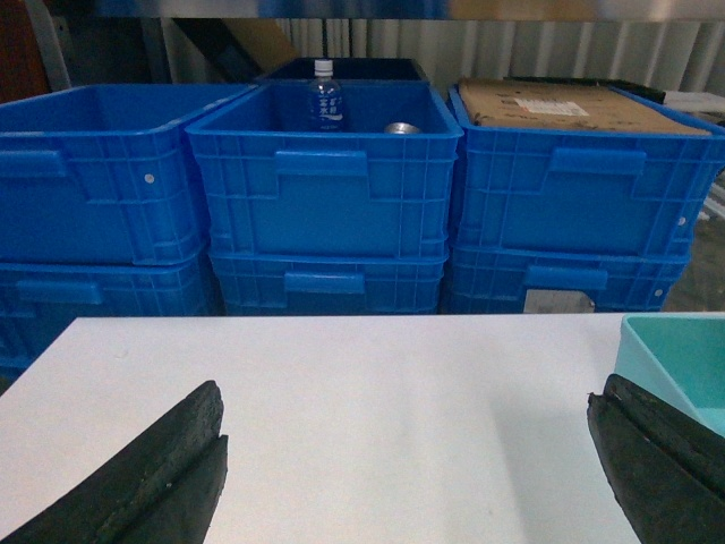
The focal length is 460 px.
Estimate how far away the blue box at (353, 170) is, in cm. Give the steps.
Actual span: about 29.1 cm
Endpoints: (202, 170), (451, 170)
Span in pixels = 451 - 202 = 249 px
Depth = focal length * actual span / span in pixels = 460 * 29.1 / 249 = 53.8 cm
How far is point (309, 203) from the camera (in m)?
0.56
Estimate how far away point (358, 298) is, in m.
0.62
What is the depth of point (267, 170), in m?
0.53
